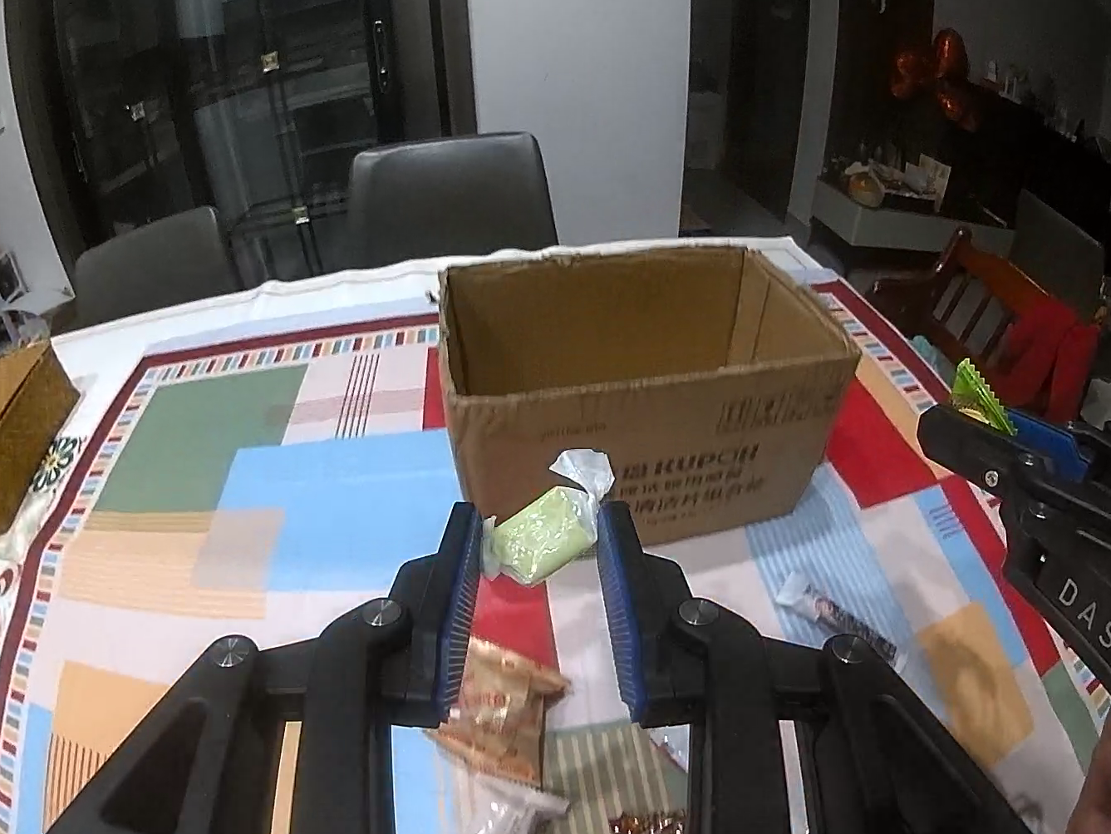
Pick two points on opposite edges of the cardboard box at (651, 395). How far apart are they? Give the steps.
Actual span ≈ 20.0 cm
Edges: (642, 252), (662, 541)
Span in pixels = √((662 - 642)² + (541 - 252)²) = 290 px
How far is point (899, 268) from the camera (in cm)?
209.9
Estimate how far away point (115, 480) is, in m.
0.385
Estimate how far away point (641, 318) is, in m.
0.381
